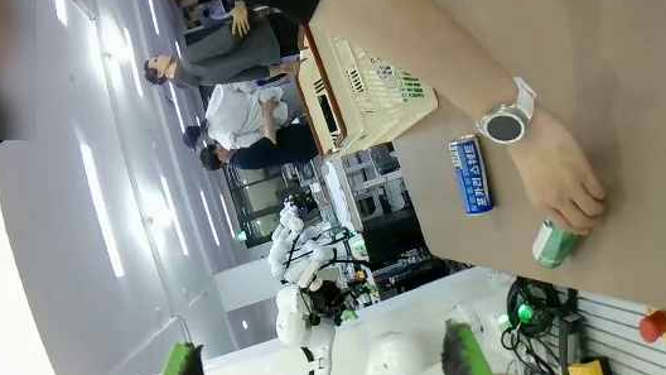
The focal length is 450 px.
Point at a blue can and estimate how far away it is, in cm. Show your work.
Position in the image: (466, 155)
Endpoints: (462, 139), (481, 214)
Span in the image = sqrt((481 - 462)**2 + (214 - 139)**2) = 77 px
Actual span ~ 13.5 cm
Depth = focal length * actual span / span in the image = 450 * 13.5 / 77 = 78.9 cm
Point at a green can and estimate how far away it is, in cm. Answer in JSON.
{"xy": [553, 246], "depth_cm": 56.5}
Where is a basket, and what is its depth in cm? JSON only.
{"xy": [362, 101], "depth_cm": 84.6}
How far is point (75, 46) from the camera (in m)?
3.214
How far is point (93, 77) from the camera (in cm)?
355.2
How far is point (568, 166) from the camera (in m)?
0.457
